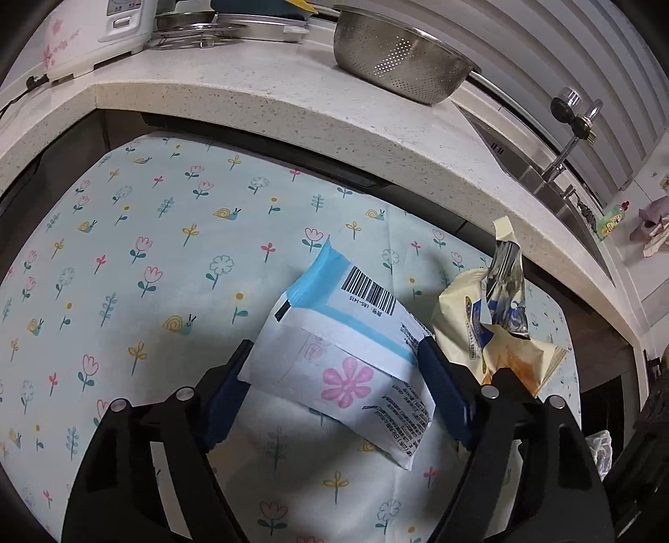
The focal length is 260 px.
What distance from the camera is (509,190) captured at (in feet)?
0.832

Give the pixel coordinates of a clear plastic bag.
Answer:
(602, 451)

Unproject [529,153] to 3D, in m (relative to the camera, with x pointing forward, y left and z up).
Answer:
(0.611, -0.651, 0.397)

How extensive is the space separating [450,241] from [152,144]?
0.353 meters

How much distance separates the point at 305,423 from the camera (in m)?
0.125

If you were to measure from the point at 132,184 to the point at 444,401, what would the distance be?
28.2 centimetres

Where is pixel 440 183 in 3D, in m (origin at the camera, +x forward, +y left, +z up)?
(0.221, -0.100, 0.083)

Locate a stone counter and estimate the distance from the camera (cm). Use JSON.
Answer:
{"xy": [293, 105], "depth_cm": 18.5}

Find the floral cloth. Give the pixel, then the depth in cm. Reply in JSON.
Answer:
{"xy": [167, 267], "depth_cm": 15.0}

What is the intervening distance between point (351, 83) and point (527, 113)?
2.369 ft

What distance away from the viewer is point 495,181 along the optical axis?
24.7cm

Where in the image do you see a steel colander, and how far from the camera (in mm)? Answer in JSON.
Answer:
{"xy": [397, 63], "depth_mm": 271}

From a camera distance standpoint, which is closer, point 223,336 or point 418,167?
point 223,336

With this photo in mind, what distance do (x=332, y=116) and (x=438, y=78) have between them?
0.248 m

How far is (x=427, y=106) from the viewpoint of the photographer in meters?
0.343

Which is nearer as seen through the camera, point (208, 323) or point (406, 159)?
point (208, 323)

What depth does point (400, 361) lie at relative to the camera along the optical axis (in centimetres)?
11.1

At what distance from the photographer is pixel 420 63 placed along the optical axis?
0.863ft

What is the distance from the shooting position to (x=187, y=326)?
13.5cm

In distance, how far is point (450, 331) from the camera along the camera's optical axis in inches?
5.38

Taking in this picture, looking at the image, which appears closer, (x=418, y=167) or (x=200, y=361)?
(x=200, y=361)
